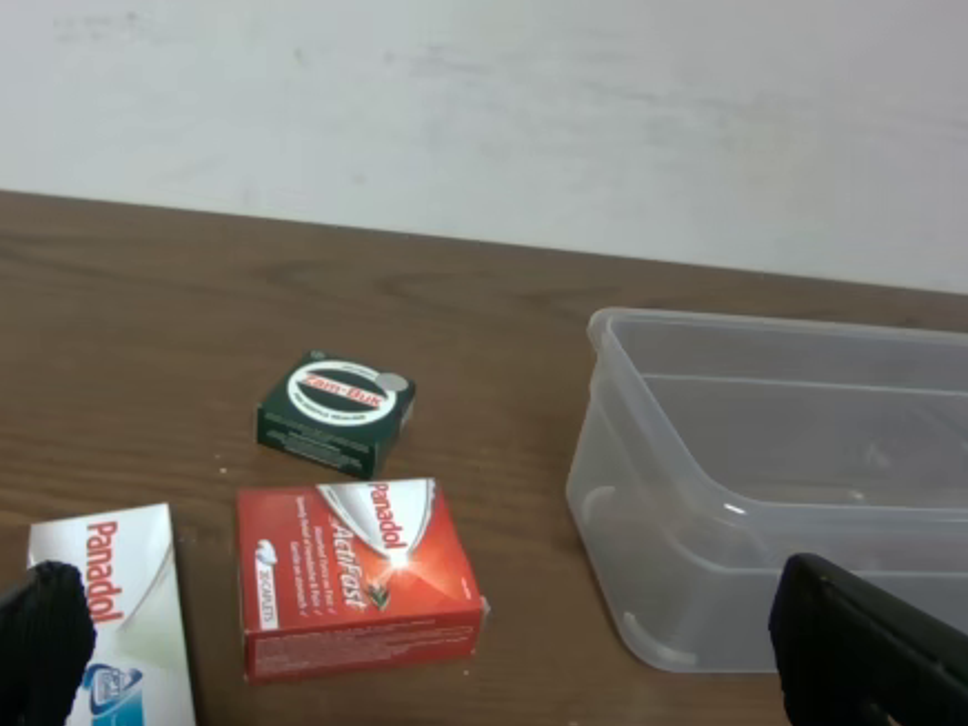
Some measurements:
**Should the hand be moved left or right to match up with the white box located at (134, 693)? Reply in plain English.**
Relative to my fingers, the white box located at (134, 693) is on my left.

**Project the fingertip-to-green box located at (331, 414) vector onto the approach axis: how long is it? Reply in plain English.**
Only counting the approach direction, the green box located at (331, 414) is forward of the fingertip plane by 9.3 inches.

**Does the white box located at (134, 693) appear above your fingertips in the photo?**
No.

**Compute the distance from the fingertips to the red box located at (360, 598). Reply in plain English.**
The distance separating the red box located at (360, 598) from the fingertips is 7.0 inches.

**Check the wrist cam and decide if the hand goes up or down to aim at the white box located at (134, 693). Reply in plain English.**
Going by the hand-eye camera, the hand must shift toward the white box located at (134, 693) down.

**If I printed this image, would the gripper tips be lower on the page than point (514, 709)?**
No.

